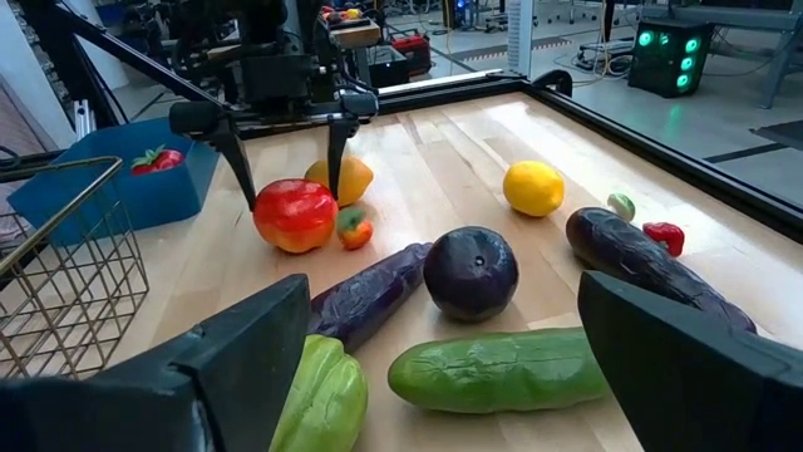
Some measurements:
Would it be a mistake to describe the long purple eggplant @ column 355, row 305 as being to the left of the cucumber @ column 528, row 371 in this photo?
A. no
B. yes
A. no
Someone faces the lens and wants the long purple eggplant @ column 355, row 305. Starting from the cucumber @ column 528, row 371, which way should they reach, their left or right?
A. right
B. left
A. right
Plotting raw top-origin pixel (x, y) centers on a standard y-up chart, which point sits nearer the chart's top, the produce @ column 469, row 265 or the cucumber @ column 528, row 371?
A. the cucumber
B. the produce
A. the cucumber
